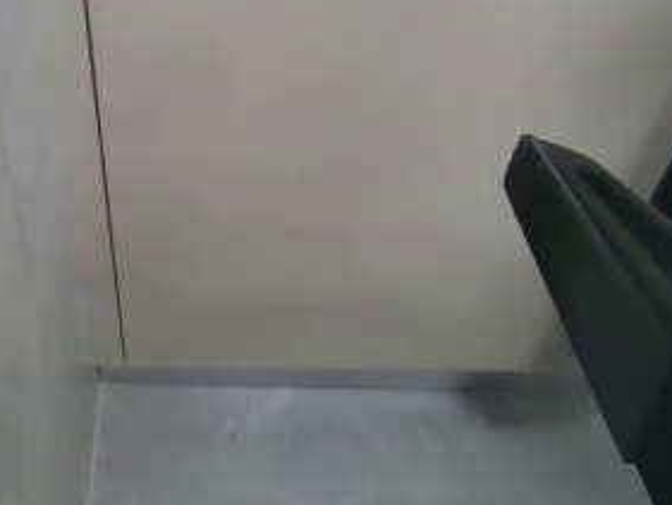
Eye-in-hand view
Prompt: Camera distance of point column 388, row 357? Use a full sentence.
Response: The camera sees point column 388, row 357 at a depth of 736 mm.

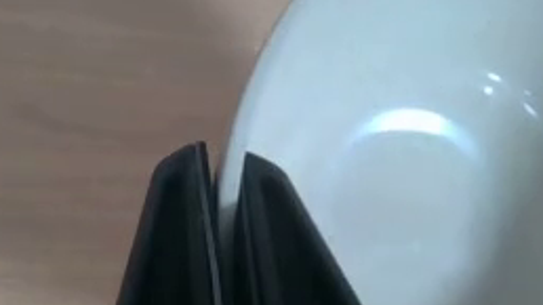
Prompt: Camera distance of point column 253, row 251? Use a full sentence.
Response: The camera sees point column 253, row 251 at a depth of 97 mm.

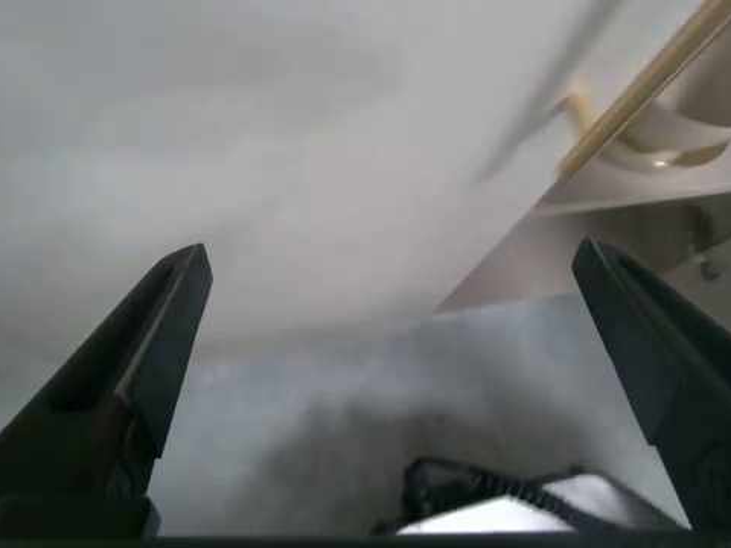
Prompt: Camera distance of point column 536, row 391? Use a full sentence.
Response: The camera sees point column 536, row 391 at a depth of 788 mm.

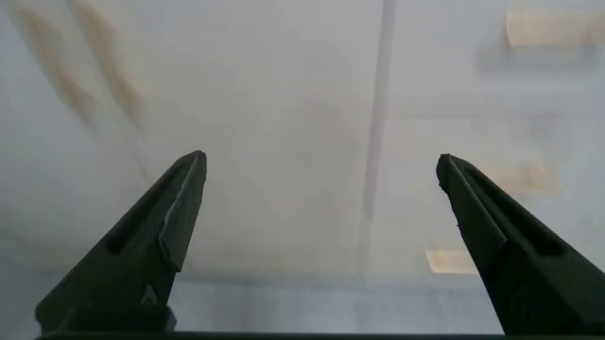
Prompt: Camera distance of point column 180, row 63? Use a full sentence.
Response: The camera sees point column 180, row 63 at a depth of 433 mm.

